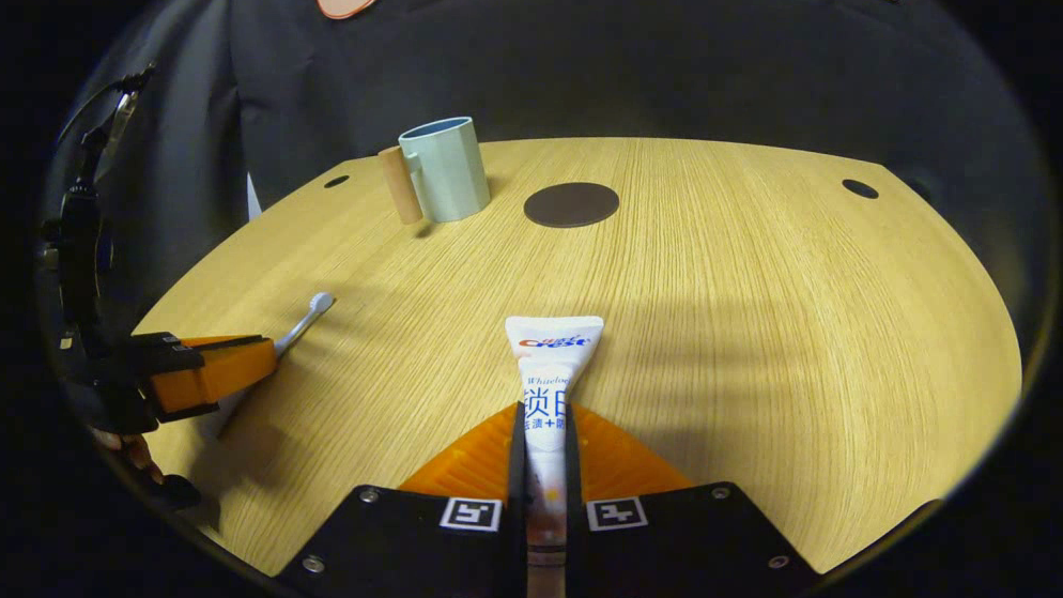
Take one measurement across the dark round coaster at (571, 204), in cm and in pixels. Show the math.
Real size ~ 9.1 cm
Opposite edges: (523, 210), (619, 199)
Size in the image = sqrt((619 - 523)**2 + (210 - 199)**2) = 97 px
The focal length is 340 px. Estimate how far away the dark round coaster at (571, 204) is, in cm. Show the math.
Distance from the camera = focal length * real size / size in the image = 340 * 9.1 / 97 = 31.9 cm
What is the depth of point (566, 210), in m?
0.309
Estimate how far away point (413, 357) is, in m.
0.190
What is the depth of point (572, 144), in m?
0.469
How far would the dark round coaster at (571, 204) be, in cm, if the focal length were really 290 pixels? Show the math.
Distance from the camera = focal length * real size / size in the image = 290 * 9.1 / 97 = 27.2 cm
